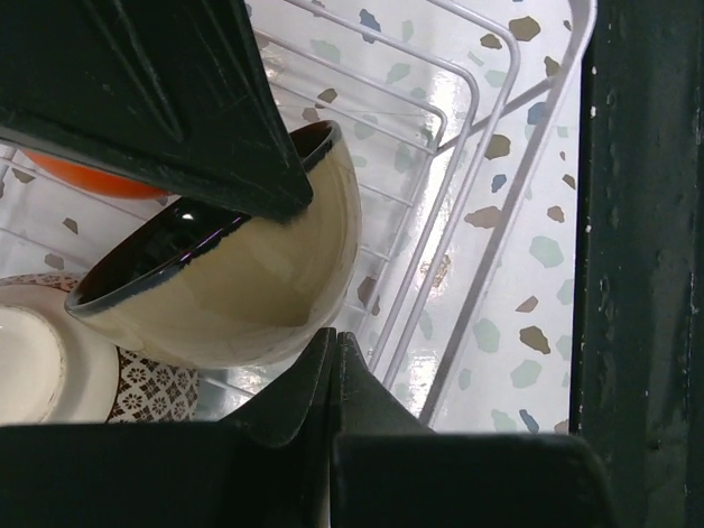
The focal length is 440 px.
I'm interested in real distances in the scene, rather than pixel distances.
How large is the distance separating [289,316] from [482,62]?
0.195 meters

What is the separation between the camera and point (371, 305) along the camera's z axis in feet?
0.783

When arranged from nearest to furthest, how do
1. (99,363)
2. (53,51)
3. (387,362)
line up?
(53,51), (99,363), (387,362)

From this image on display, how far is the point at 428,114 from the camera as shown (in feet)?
0.802

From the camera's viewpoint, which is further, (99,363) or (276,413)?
(99,363)

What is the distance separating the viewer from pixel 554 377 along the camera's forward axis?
0.792 ft

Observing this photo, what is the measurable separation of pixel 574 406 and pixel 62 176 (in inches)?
11.03

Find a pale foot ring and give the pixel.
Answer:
(40, 366)

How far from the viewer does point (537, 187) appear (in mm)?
245

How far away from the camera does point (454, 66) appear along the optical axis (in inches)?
9.65

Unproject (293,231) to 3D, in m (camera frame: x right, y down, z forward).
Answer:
(-0.017, -0.009, 0.125)

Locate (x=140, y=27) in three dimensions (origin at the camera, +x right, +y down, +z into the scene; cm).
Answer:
(-4.0, -4.5, 8.3)

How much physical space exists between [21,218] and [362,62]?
0.661 ft

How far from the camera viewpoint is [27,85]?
0.074 m

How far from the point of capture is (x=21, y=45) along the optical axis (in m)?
0.073

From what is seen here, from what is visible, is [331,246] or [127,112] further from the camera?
[331,246]

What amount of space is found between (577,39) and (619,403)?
7.89 inches

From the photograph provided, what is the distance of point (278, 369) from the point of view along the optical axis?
0.236 meters
